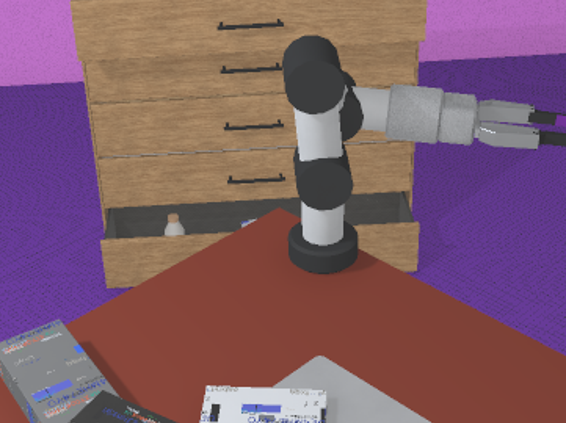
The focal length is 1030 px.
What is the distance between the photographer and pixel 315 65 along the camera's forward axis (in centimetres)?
118.5

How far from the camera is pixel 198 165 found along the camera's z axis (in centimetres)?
285.4

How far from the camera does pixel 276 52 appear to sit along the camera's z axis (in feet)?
8.819

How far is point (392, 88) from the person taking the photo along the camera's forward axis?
4.242 feet

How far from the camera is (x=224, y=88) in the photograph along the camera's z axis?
2733mm

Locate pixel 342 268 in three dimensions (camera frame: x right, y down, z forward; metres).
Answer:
(0.076, 0.073, 1.339)

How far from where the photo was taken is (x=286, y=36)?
100.23 inches

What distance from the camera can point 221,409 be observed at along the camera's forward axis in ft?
3.654

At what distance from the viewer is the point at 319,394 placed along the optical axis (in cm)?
113.2

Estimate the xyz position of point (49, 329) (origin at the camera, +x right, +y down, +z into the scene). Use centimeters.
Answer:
(-27.3, 13.8, 119.1)

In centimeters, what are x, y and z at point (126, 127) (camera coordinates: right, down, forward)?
(-42.6, -22.9, 277.5)

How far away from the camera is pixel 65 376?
112.2 centimetres
